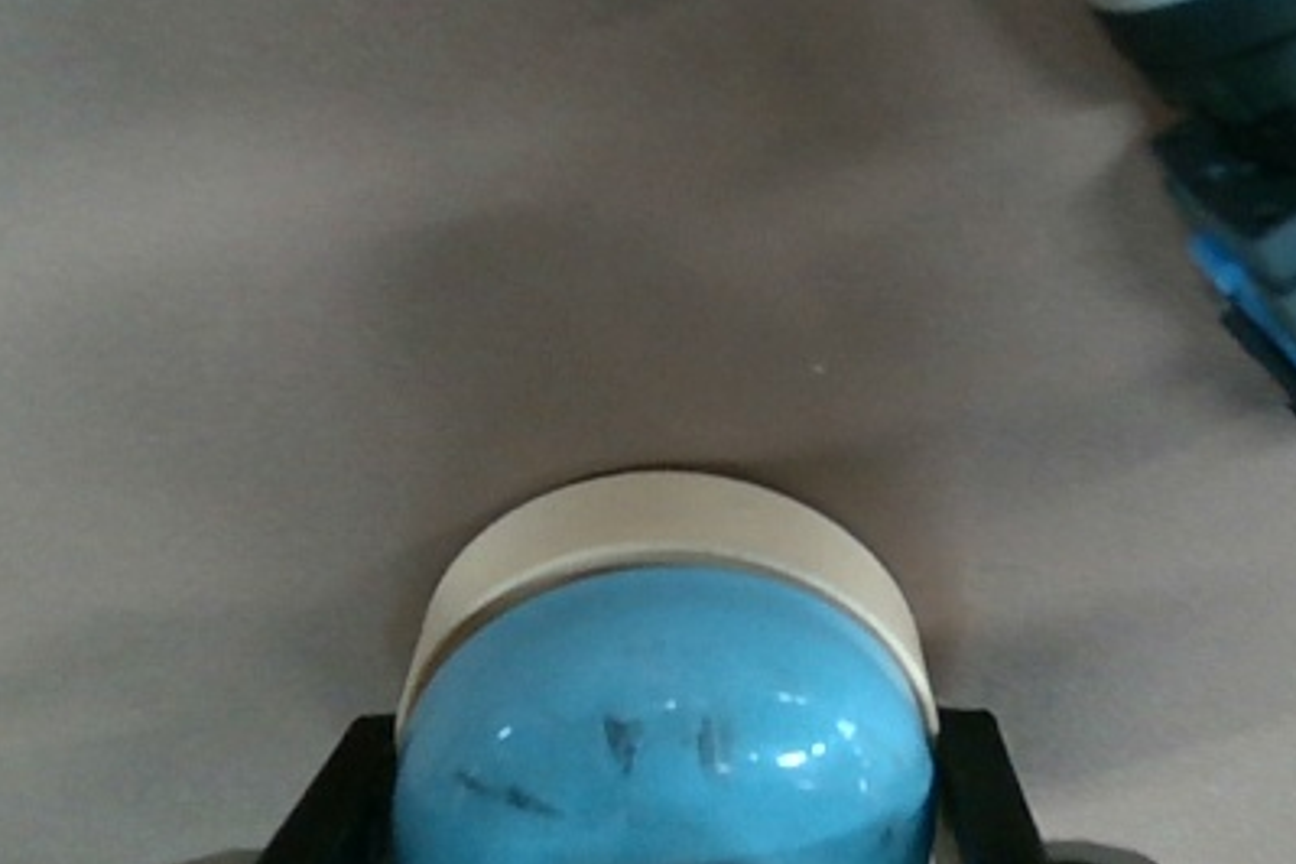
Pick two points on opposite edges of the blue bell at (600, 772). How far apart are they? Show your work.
Actual size ≈ 5.6 cm
Endpoints: (398, 766), (934, 784)
Size in the image = √((934 − 398)² + (784 − 766)²) = 536 px
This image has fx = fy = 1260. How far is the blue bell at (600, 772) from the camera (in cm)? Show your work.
Depth = focal length × actual size / size in the image = 1260 × 5.6 / 536 = 13.2 cm
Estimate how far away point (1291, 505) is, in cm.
14.5
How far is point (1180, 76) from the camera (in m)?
0.10
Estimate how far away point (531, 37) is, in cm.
12.1
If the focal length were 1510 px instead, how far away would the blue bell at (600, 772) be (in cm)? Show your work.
Depth = focal length × actual size / size in the image = 1510 × 5.6 / 536 = 15.8 cm
